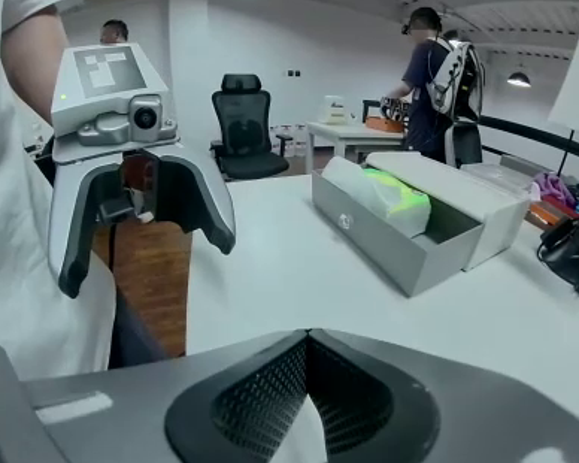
Tell me the distance between the camera and the container @ [426, 235]. Report lengths in cm. Roughly is fine. Digits only.
Answer: 28
distance camera the spot @ [397, 191]
Report lengths in cm. Roughly is fine. Digits only.
Answer: 26
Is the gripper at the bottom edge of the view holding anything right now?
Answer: No, its jaws don't appear to be holding anything.
please estimate depth for the spot at [257, 315]
Report lengths in cm. Roughly is fine. Digits only.
Answer: 20
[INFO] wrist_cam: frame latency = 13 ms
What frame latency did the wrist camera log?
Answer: 13 ms
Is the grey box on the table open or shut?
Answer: It is open, with something white and bright green inside.
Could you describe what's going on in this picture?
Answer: A gripper's camera looks over a white table with a grey box on it, while another gripper device is at the left and people stand in the background of a workroom.
